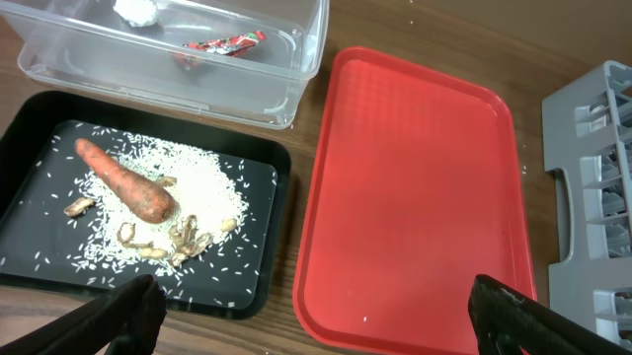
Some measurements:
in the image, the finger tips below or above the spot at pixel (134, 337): above
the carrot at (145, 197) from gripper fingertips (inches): 10
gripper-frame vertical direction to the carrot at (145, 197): down
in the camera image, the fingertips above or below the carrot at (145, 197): below
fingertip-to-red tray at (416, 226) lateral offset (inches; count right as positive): 5
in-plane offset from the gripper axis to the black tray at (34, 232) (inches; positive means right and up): -11, -4
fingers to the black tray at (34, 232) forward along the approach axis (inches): 7
